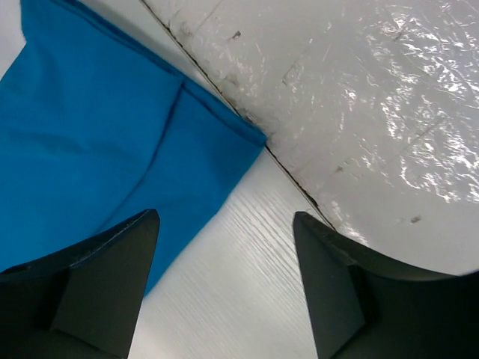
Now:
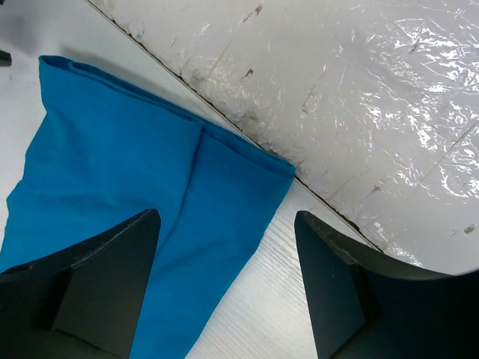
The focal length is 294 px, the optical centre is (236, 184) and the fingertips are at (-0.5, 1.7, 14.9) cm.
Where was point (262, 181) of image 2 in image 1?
[233, 145]
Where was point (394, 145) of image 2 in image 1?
[363, 129]
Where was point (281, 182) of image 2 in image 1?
[251, 150]
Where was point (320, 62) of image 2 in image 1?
[307, 35]
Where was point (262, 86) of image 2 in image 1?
[247, 51]
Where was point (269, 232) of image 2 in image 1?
[232, 197]
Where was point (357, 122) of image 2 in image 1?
[332, 101]
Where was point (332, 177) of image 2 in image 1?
[301, 152]
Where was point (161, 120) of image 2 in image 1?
[142, 69]
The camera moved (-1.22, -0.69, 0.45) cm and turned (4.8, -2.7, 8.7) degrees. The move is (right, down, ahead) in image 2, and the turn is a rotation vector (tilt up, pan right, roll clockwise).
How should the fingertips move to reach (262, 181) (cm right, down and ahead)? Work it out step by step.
Same point in image 1: (233, 145)
Lens distortion: small
Without the rotation = (233, 145) rotated by (-4.8, 2.7, -8.7) degrees = (243, 170)
Parallax in x = 243 - 262 = -19 px
Pixels from centre = 243 - 236 = 7 px
Depth = (focal length * move right - pixels from centre * move ahead) / parallax = (294 * (-1.22) - 7 * 0.45) / (-19) = (-358.68 - 3.15) / (-19) = -361.83 / (-19) = 19.0 cm
Right of the camera = (x - centre x) * depth / focal length = (262 - 236) * 19.0 / 294 = 1.7 cm
Down from the camera = (y - centre y) * depth / focal length = (181 - 184) * 19.0 / 294 = -0.2 cm
From the fingertips = (right, down, depth) - fingertips = (1.7, -0.2, 19.0) - (-0.5, 1.7, 14.9) = (2.2, -1.9, 4.1) cm
Between the fingers? no
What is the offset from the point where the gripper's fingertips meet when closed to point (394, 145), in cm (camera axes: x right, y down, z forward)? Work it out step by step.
Same point in image 1: (363, 129)
Lens distortion: small
Without the rotation = (363, 129) rotated by (-4.8, 2.7, -8.7) degrees = (370, 134)
Parallax in x = 370 - 394 = -24 px
Pixels from centre = 370 - 236 = 134 px
Depth = (focal length * move right - pixels from centre * move ahead) / parallax = (294 * (-1.22) - 134 * 0.45) / (-24) = (-358.68 - 60.3) / (-24) = -418.98 / (-24) = 17.5 cm
Right of the camera = (x - centre x) * depth / focal length = (394 - 236) * 17.5 / 294 = 9.4 cm
Down from the camera = (y - centre y) * depth / focal length = (145 - 184) * 17.5 / 294 = -2.3 cm
From the fingertips = (right, down, depth) - fingertips = (9.4, -2.3, 17.5) - (-0.5, 1.7, 14.9) = (9.9, -4.0, 2.6) cm
Between the fingers? no
